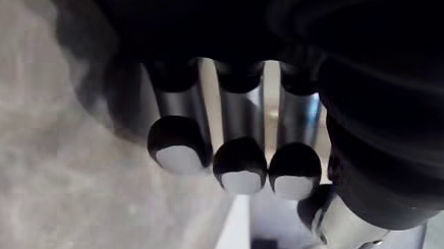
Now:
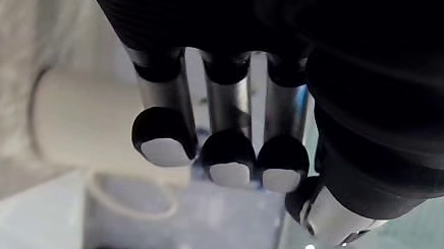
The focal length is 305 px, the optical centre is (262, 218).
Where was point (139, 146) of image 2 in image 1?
on the gripper
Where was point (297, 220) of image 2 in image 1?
on the gripper
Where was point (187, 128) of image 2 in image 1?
on the gripper
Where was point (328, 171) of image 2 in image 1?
on the gripper
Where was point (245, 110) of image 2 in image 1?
on the gripper
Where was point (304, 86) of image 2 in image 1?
on the gripper
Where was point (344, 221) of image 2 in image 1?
on the gripper
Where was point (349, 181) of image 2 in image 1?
on the gripper
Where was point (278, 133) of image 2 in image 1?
on the gripper
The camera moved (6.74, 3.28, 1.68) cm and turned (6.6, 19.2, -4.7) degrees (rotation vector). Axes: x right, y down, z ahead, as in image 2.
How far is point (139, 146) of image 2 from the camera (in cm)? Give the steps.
Match in image 1: it moves with the camera, so can't triangulate
Depth by eye ≈ 10.0 cm
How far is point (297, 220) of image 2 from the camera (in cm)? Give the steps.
Match in image 1: it moves with the camera, so can't triangulate
Depth by eye ≈ 12.0 cm
